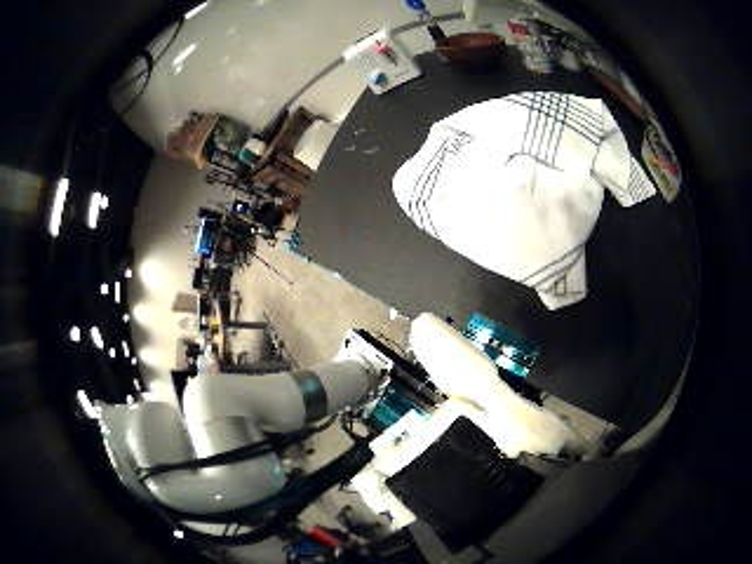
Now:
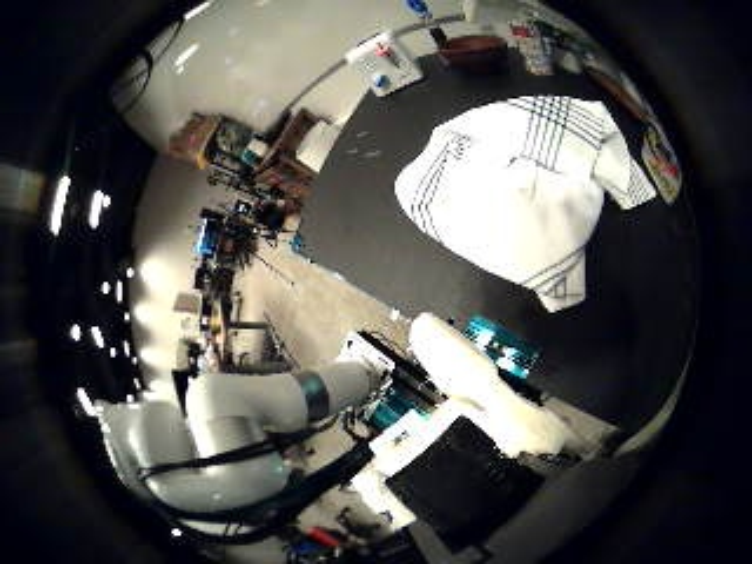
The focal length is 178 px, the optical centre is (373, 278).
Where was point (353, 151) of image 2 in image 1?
[351, 149]
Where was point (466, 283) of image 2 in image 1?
[465, 281]
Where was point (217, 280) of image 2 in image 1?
[216, 280]
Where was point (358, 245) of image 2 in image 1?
[356, 244]
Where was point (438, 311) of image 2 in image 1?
[437, 310]
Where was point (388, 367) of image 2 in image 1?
[386, 366]
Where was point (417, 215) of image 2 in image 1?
[414, 211]
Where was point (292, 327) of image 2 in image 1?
[291, 327]
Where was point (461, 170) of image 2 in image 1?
[460, 167]
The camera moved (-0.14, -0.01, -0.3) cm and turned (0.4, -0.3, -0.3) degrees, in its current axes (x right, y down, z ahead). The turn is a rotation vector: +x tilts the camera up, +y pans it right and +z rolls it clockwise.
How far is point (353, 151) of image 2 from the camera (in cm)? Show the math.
Same point in image 1: (351, 149)
Lens distortion: too large to triangulate
Depth ≈ 42.4 cm
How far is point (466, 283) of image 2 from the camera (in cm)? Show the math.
Same point in image 1: (465, 281)
Lens distortion: small
With the camera's turn undone = (465, 281) rotated by (-0.4, 0.3, 0.3) degrees = (466, 283)
Parallax in x = 466 − 466 = 0 px, too small to triangulate
Depth ≈ 21.3 cm
